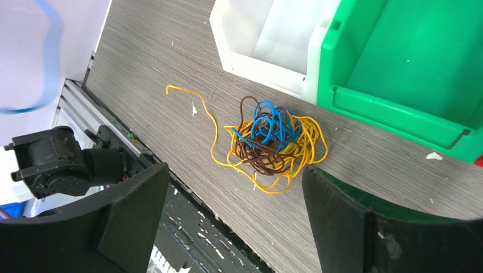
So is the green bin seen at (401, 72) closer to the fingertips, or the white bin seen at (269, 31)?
green bin
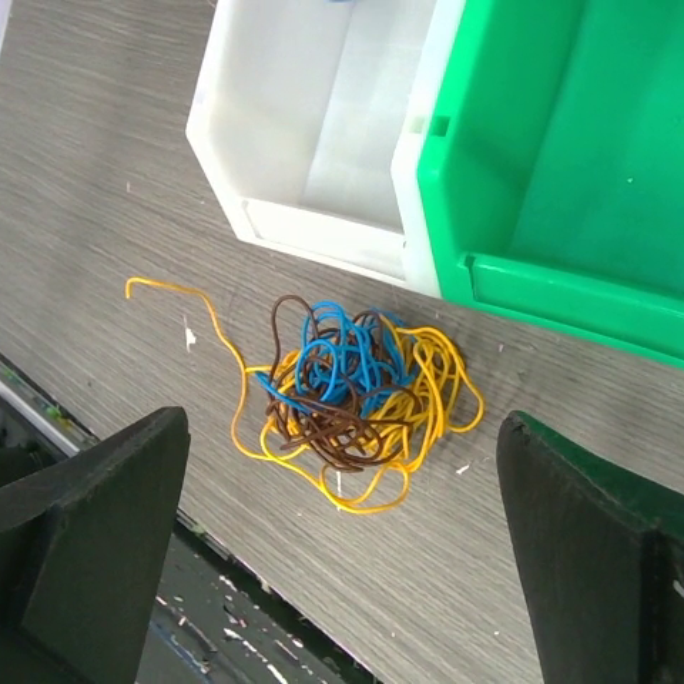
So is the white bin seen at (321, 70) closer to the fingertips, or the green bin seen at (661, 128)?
green bin
